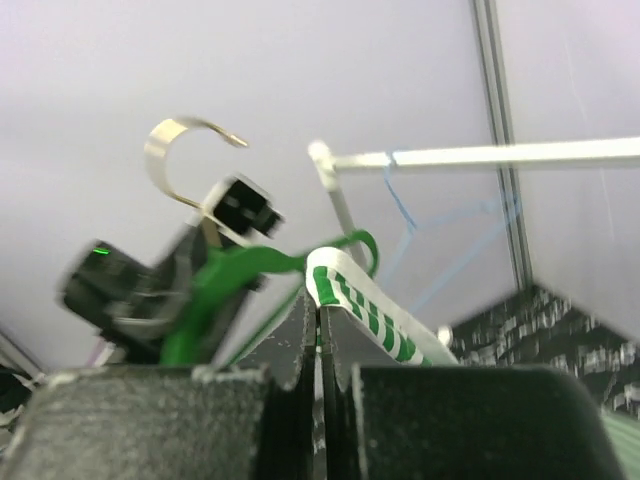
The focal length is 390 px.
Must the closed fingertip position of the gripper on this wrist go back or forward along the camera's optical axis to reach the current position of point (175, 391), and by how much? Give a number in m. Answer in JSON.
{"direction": "back", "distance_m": 0.116}

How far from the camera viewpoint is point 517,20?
0.656 metres

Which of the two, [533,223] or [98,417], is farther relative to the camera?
[533,223]

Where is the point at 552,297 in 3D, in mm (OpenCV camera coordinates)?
(546, 127, 928)

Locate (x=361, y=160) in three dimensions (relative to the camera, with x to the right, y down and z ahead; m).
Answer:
(0.049, -0.110, 0.514)

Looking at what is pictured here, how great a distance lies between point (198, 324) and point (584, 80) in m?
0.678

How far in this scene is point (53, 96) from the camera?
57.4 centimetres

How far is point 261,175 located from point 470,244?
51.5 centimetres

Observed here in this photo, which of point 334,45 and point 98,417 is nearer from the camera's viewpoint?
point 98,417

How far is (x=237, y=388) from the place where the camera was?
3.3 centimetres

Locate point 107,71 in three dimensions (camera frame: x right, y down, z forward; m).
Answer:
(-0.325, -0.259, 0.581)

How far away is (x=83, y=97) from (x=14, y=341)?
0.456 metres

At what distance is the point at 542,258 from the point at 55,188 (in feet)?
3.276

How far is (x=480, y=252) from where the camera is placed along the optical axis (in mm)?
934

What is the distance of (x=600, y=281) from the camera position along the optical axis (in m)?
0.775

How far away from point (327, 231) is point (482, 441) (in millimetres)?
765

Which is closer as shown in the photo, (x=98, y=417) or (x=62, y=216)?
(x=98, y=417)

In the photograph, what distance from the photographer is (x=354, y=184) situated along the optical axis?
772 mm

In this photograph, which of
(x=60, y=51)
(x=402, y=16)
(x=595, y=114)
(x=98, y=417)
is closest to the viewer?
(x=98, y=417)

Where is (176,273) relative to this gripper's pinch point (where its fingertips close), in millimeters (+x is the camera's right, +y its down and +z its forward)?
(-102, 1, 126)

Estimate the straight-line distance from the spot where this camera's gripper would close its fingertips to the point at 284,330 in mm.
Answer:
50

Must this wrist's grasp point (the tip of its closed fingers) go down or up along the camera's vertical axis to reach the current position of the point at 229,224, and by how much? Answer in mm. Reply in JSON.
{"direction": "up", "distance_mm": 36}

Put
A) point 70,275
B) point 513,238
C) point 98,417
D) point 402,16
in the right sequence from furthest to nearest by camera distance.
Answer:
point 513,238 > point 402,16 > point 70,275 > point 98,417

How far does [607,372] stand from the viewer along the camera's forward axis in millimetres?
732

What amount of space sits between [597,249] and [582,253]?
42 mm

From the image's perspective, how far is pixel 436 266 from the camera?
910 millimetres

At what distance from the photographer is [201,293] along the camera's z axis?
22.6cm
